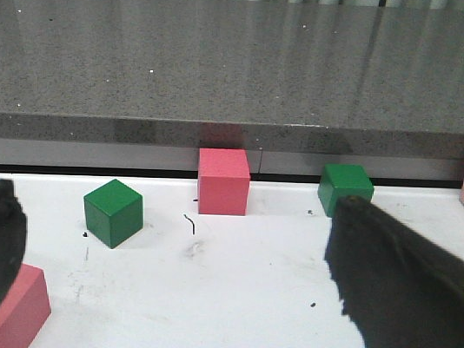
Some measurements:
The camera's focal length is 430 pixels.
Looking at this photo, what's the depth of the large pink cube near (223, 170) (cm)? approx. 51.5 centimetres
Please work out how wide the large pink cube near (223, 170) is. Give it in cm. approx. 6.0 centimetres
